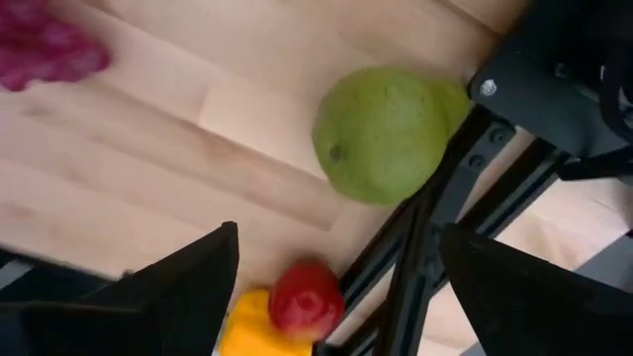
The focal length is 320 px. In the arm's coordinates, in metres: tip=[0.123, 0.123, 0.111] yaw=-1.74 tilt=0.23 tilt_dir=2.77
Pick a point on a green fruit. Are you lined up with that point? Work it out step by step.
Green fruit: pixel (385, 133)
Spot straight below the gripper: (340, 135)
Error right in the picture ≈ 0.022 m
Error up in the picture ≈ 0.005 m
Picture right, in the arm's axes = (cos(yaw), sin(yaw)) = (cos(-1.74), sin(-1.74)) = (-0.168, -0.986)
Picture up, in the arm's axes = (-sin(yaw), cos(yaw)) = (0.986, -0.168)
Move = error right × picture right + error up × picture up = 0.022 × (-0.168, -0.986) + 0.005 × (0.986, -0.168) = (0.001, -0.023) m
Target = tip + move = (0.123, 0.123) + (0.001, -0.023) = (0.124, 0.100) m
Distance to move = √(0.001² + (-0.023)²) = 0.023 m
Lined up (within 0.02 m)? 0.023 ≥ 0.02, so no
